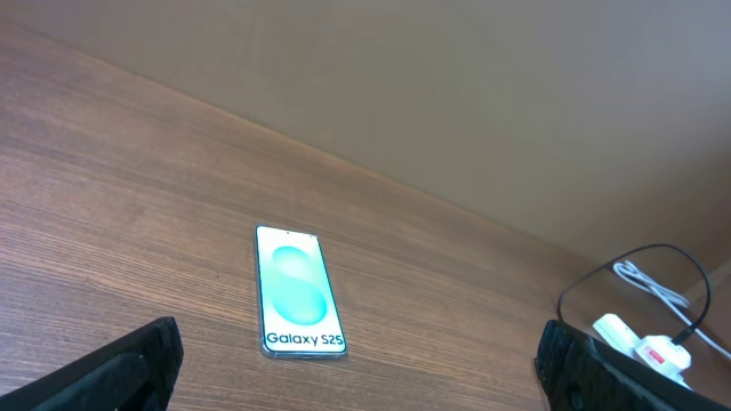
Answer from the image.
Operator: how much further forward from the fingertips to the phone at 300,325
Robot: In the gripper's forward direction, the gap from the tips to the phone at 300,325 measures 0.159 m.
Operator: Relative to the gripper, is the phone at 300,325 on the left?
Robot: yes
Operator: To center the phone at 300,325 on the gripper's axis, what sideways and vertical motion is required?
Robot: To center the phone at 300,325 on the tool axis, the gripper moves 0.053 m to the left and 0.150 m down.
